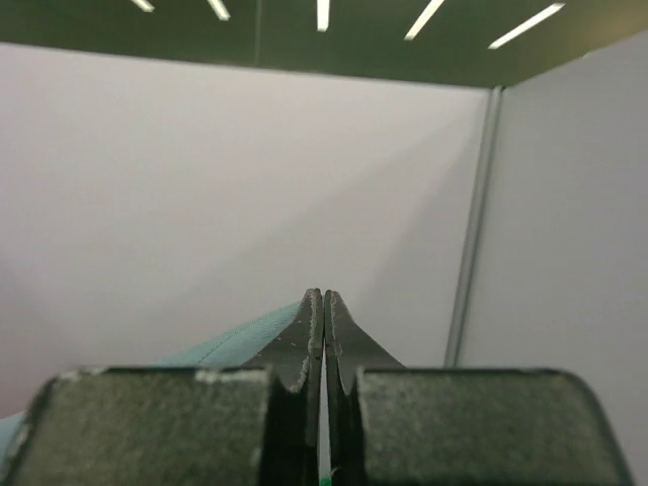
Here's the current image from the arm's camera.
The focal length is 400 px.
Input: farther from camera: the point at (530,156) than the point at (150,18)?
A) Yes B) No
Output: B
Input: i need the depth for the point at (237,203)
A) 1.38 m B) 0.77 m
Output: B
Input: Which one is farther, camera-wise: the point at (551,37) or the point at (383,324)?
A) the point at (383,324) B) the point at (551,37)
Output: B
